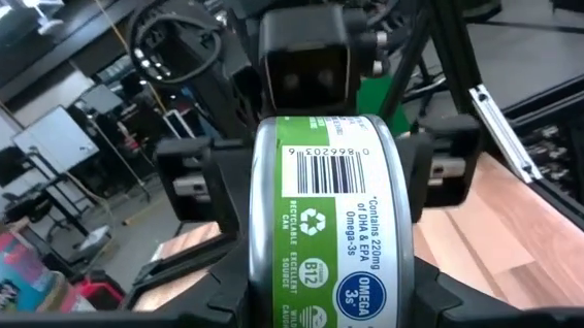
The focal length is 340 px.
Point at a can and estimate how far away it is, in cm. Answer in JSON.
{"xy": [332, 249], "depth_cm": 6.8}
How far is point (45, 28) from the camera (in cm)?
374.8
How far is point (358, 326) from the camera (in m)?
0.068
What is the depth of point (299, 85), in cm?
18.5
